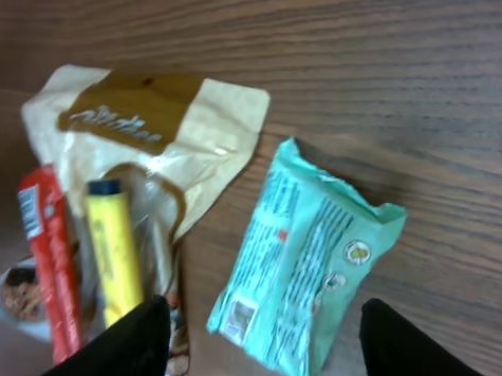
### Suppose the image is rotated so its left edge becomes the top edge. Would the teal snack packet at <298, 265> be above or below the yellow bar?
below

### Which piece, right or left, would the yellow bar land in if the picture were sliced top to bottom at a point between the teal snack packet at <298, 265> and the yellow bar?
left

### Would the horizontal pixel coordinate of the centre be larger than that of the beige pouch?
yes

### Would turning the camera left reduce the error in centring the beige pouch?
yes

